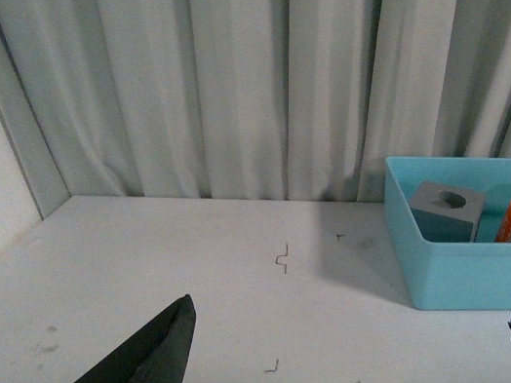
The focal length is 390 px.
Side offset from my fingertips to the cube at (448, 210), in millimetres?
167 to the right
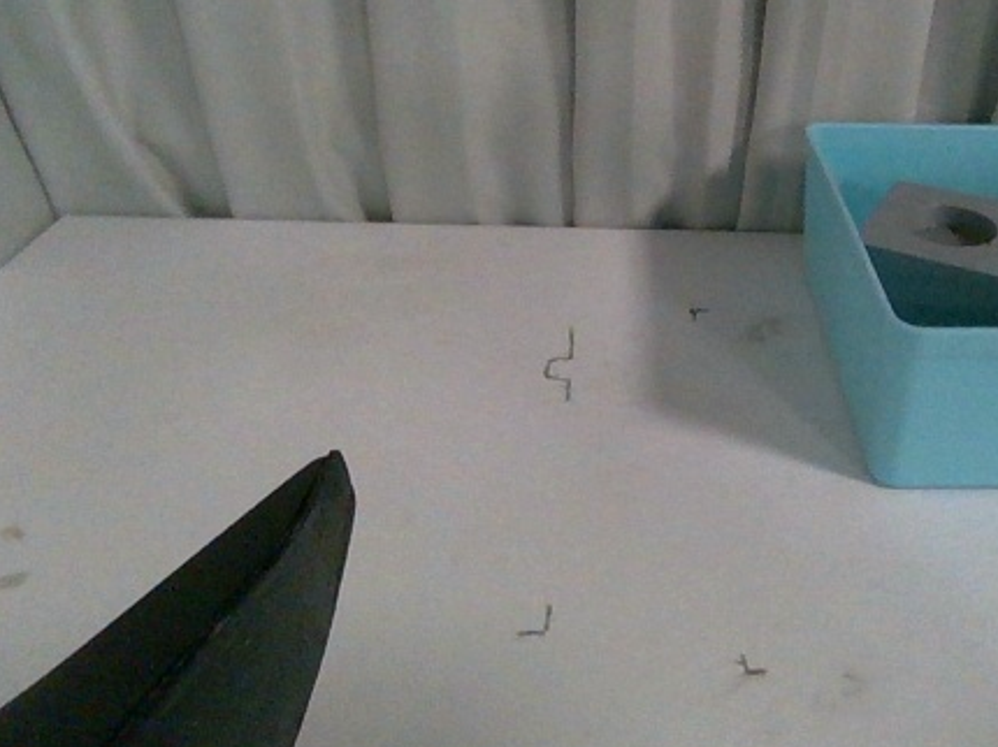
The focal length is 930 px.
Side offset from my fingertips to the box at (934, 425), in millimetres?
135 to the right
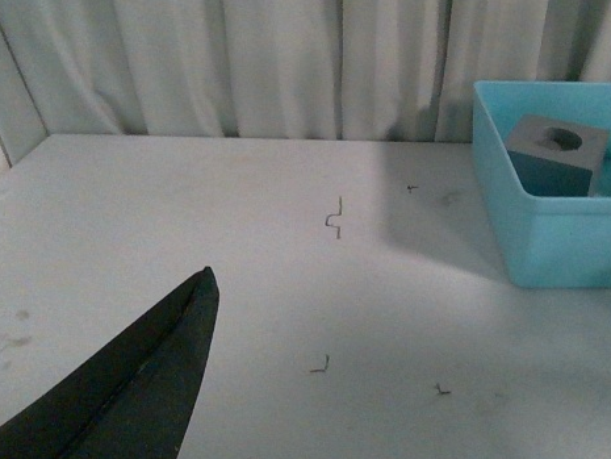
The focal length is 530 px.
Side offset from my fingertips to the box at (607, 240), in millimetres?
181 to the right
